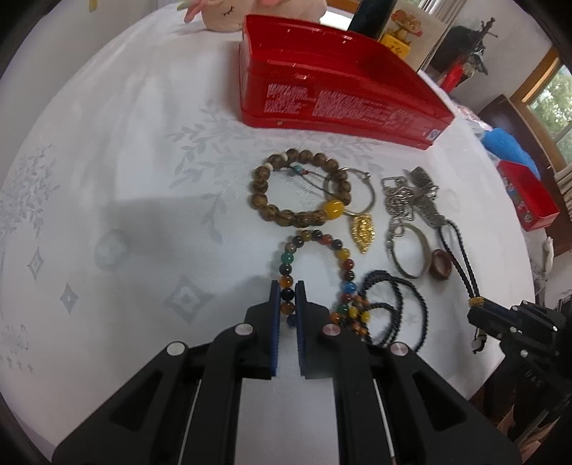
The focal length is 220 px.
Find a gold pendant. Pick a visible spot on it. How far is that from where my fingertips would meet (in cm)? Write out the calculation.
Where the fingertips would meet: pixel (286, 293), depth ≈ 13.1 cm
Gold pendant: pixel (362, 225), depth ≈ 16.2 cm
Forward = object depth - fingertip depth = 16.2 - 13.1 = 3.1 cm
Right of the fingertips ≈ 5.8 cm
Down from the fingertips ≈ -4.3 cm
Distance = √(forward² + right² + down²) = √(3.1² + 5.8² + (-4.3)²) = 7.9 cm
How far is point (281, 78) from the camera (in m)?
0.138
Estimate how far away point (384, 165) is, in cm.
20.3
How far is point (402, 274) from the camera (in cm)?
15.8
